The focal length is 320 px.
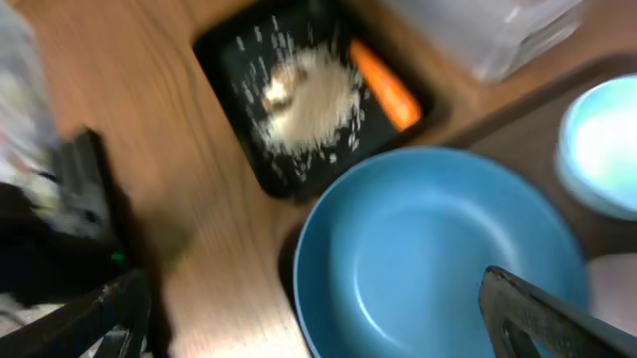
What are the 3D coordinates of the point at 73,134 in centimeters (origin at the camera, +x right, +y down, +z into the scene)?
(-33.0, -5.8, 43.5)

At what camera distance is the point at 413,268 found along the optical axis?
283 millimetres

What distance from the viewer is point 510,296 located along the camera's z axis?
3.15 inches

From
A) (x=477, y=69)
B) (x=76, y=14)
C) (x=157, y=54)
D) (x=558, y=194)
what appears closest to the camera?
(x=558, y=194)

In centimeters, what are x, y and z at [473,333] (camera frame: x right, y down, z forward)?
(12.5, 12.4, 25.5)

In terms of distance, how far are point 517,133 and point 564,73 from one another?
0.286ft

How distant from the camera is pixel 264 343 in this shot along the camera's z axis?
290 millimetres

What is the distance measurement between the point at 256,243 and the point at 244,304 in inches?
2.33

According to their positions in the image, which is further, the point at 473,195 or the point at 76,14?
the point at 76,14

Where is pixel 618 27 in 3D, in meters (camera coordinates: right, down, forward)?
(0.314, -0.156, 0.333)

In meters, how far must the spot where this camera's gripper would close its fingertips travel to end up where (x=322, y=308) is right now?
0.190

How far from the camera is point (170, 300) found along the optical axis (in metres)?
0.325

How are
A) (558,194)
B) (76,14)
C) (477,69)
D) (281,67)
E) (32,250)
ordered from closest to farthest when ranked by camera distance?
(32,250) → (558,194) → (477,69) → (281,67) → (76,14)

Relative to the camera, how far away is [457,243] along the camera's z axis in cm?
28.2

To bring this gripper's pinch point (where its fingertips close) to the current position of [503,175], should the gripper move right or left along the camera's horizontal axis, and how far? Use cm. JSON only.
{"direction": "right", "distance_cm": 14.5}

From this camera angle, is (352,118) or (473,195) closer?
(473,195)

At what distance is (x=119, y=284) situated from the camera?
0.083 metres

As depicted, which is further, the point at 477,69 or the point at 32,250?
the point at 477,69

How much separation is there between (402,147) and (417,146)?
0.015m

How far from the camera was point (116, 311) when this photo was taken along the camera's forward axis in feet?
0.257

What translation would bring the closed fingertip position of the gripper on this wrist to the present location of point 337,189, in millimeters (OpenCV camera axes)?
(19, -25, 185)

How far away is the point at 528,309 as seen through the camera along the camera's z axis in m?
0.074

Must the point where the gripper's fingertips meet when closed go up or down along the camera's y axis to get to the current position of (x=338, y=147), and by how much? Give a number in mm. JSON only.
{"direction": "up", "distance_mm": 67}

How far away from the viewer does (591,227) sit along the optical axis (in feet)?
0.870

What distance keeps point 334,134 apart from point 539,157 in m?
0.197

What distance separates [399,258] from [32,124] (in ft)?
2.104

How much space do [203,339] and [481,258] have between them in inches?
10.32
